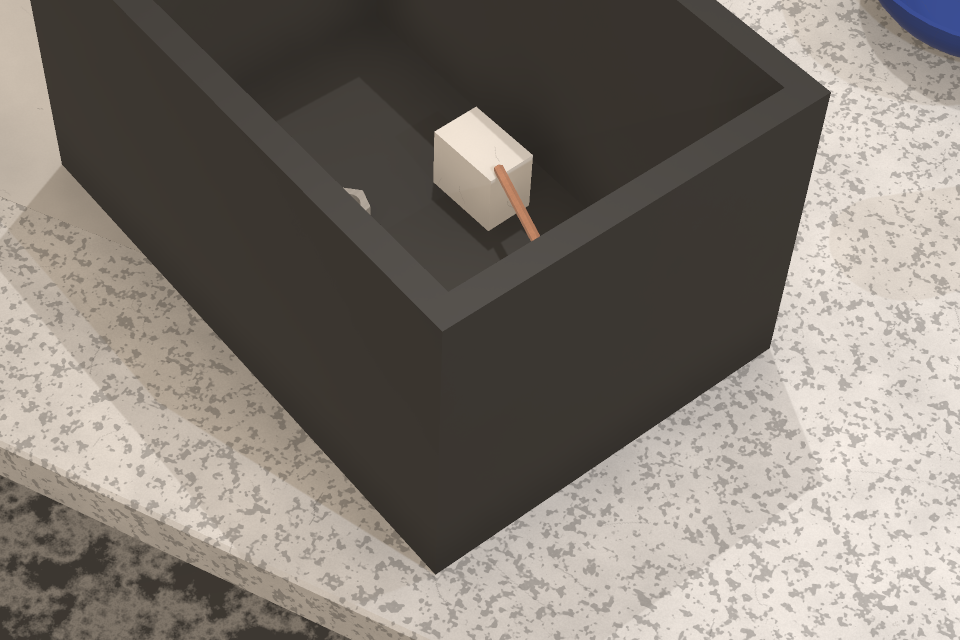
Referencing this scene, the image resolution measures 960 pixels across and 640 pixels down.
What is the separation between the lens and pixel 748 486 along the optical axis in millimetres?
895

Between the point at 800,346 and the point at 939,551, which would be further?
the point at 800,346

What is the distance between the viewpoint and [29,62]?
104.4cm

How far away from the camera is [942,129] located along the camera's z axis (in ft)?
3.40

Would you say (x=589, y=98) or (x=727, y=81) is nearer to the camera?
(x=727, y=81)

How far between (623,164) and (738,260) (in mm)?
106

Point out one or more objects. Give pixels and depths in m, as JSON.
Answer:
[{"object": "block", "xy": [474, 166], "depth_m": 0.956}]

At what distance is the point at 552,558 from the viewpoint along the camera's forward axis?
0.87 m

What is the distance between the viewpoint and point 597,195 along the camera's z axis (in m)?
0.97

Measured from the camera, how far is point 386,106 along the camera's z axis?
102.9 centimetres

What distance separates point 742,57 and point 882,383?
0.19 meters

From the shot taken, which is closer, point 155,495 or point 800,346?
point 155,495

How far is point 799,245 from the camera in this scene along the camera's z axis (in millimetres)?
984

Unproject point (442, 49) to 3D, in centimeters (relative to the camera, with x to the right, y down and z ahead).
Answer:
(-1.9, -13.8, 102.8)

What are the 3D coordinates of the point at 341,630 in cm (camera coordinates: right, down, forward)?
(-6.0, 13.5, 87.1)

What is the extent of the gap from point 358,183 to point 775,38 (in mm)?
246

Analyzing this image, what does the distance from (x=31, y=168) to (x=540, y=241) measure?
0.35m

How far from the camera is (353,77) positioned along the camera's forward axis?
104.1 cm
